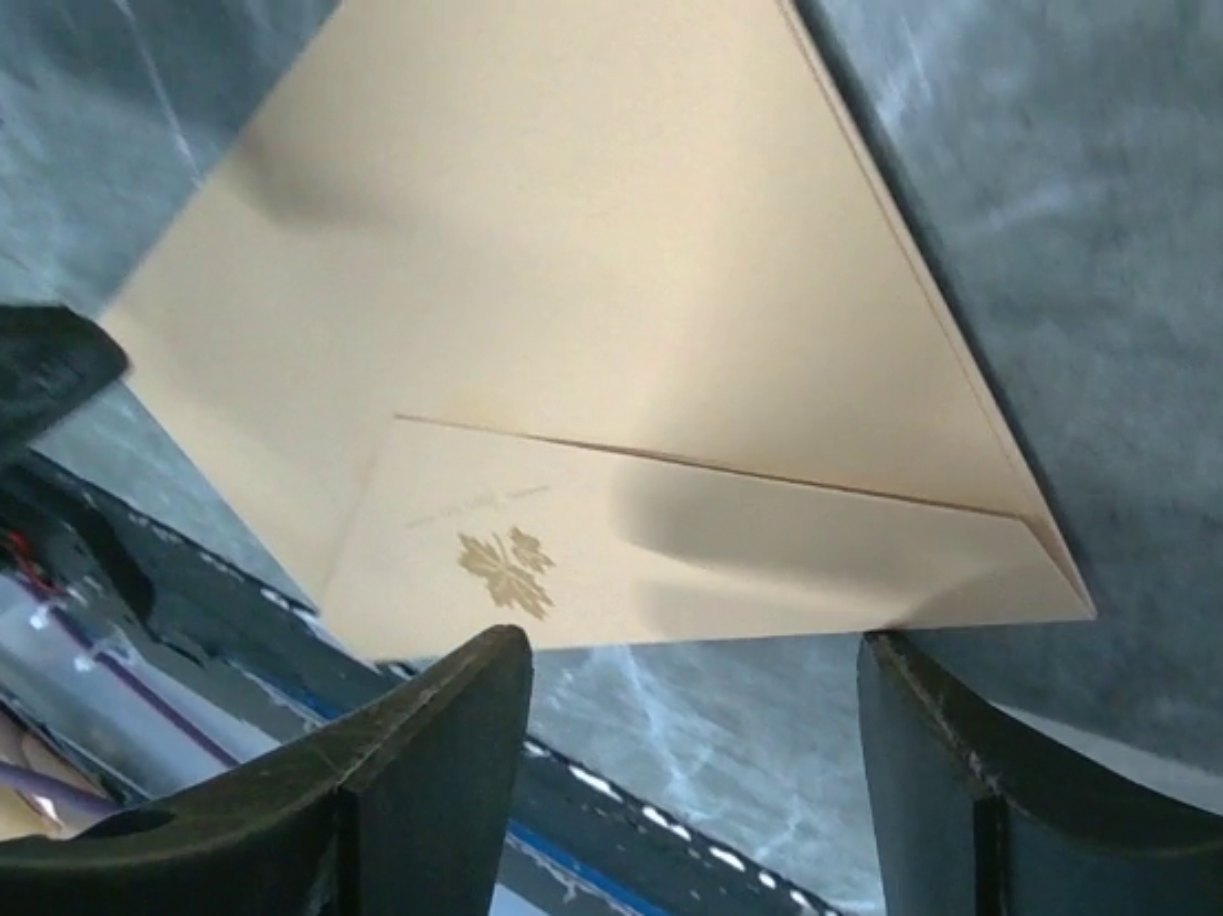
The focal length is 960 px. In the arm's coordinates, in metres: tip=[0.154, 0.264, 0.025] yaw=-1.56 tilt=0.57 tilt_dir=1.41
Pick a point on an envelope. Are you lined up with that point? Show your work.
Envelope: at (530, 321)
Where the gripper would land: (747, 584)
Gap right in the image ≈ -0.038 m
Gap up in the image ≈ 0.038 m
Image right, in the arm's axes = (cos(yaw), sin(yaw)) = (cos(-1.56), sin(-1.56)) = (0.011, -1.000)
Image up, in the arm's axes = (-sin(yaw), cos(yaw)) = (1.000, 0.011)
Move = gap right * image right + gap up * image up = -0.038 * (0.011, -1.000) + 0.038 * (1.000, 0.011) = (0.038, 0.038) m
New position = tip + move = (0.154, 0.264) + (0.038, 0.038) = (0.192, 0.302) m
Length of the move = sqrt(0.038^2 + 0.038^2) = 0.054 m
Lined up (within 0.02 m)? 0.054 >= 0.02, so no
